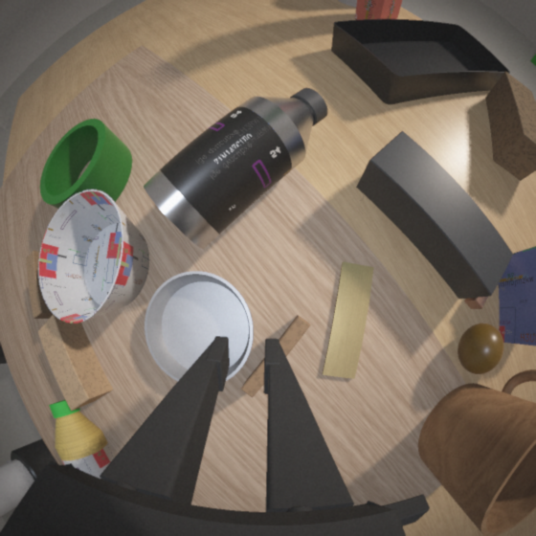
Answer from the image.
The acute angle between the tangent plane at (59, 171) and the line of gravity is 0 degrees.
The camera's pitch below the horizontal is 80 degrees.
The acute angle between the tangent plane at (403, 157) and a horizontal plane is 0 degrees.
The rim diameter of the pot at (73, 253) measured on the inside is 4 in.
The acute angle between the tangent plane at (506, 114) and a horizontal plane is 90 degrees.
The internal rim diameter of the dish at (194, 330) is 3 in.
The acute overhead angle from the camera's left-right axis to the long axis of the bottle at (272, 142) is 43 degrees.
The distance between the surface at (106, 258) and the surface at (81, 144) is 5 in.
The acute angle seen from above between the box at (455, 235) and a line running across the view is 47 degrees.
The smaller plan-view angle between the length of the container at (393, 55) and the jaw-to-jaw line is 25 degrees.
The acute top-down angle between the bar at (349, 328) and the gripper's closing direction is 81 degrees.
